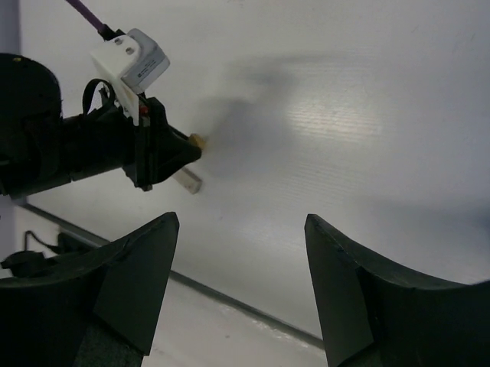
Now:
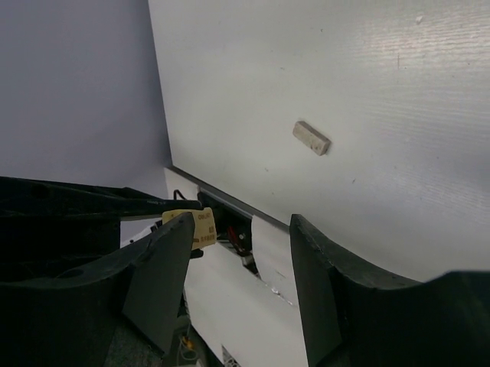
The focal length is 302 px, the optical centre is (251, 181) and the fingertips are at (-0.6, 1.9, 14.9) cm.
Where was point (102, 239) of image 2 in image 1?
out of view
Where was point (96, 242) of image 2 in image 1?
out of view
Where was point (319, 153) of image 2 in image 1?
[192, 192]
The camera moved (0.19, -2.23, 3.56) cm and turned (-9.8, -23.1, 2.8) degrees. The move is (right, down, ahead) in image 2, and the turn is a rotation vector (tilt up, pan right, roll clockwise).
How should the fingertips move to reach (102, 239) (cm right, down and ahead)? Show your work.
In image 1: out of view, so can't triangulate
Depth ≈ 19.5 cm
Right of the camera = (x - centre x) * depth / focal length = (102 - 251) * 19.5 / 302 = -9.6 cm
Down from the camera = (y - centre y) * depth / focal length = (239 - 181) * 19.5 / 302 = 3.7 cm
Offset = (right, down, depth) - fingertips = (-9.6, 3.7, 19.5) - (-0.6, 1.9, 14.9) = (-9.0, 1.8, 4.6) cm
Between the fingers? no
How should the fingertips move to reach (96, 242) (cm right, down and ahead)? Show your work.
In image 1: out of view, so can't triangulate
Depth ≈ 19.0 cm
Right of the camera ≈ -9.9 cm
Down from the camera ≈ 3.9 cm
Offset = (right, down, depth) - fingertips = (-9.9, 3.9, 19.0) - (-0.6, 1.9, 14.9) = (-9.3, 2.0, 4.1) cm
Between the fingers? no
